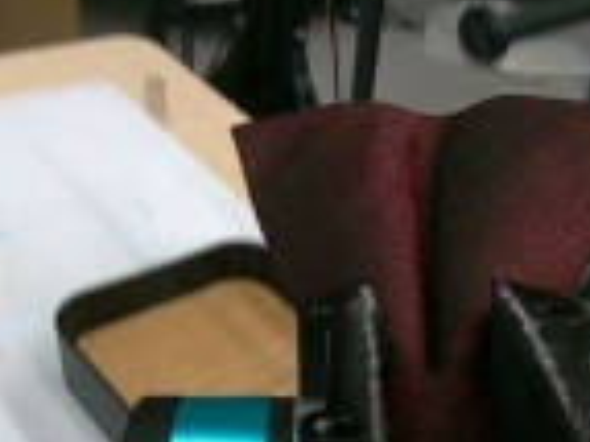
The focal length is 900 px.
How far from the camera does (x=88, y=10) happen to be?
7.626 feet

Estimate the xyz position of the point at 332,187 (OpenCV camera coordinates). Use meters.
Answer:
(0.006, -0.004, 0.131)

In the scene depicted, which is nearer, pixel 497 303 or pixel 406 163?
pixel 497 303

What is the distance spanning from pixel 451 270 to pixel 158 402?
0.049 meters

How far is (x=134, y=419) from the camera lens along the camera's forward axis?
8.6 cm

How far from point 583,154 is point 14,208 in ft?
1.198

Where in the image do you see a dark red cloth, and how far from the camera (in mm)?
(439, 208), 130 mm

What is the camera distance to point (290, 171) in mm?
139

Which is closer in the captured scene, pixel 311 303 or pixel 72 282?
pixel 311 303

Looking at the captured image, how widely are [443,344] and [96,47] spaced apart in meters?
0.582

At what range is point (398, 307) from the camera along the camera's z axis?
11.6 cm

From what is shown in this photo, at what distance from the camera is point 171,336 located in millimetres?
362

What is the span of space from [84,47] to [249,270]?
32.5 centimetres

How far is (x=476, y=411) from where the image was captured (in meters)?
0.106

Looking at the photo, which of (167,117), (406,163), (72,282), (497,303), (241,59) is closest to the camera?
(497,303)

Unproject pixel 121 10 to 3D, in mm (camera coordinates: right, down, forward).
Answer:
(-427, -517, 2346)

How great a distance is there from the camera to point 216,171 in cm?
50.5

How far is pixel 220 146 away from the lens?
0.534 m
